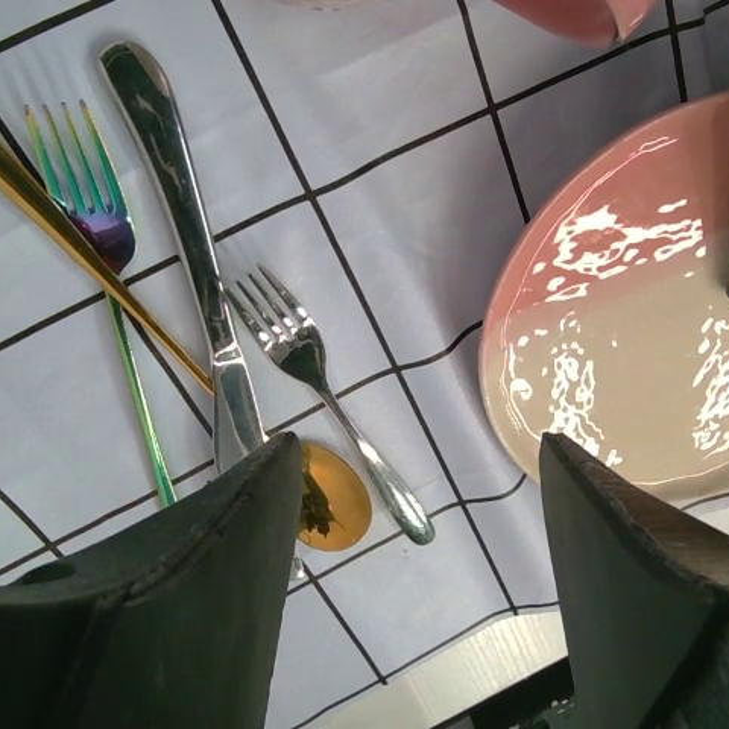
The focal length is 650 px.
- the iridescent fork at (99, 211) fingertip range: 6.2 inches
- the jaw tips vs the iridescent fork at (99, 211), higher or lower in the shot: lower
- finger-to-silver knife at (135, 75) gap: 6.5 inches
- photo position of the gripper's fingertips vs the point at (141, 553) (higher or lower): higher
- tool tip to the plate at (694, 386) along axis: 5.1 inches
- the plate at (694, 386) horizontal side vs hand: right
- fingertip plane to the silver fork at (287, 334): 3.9 inches
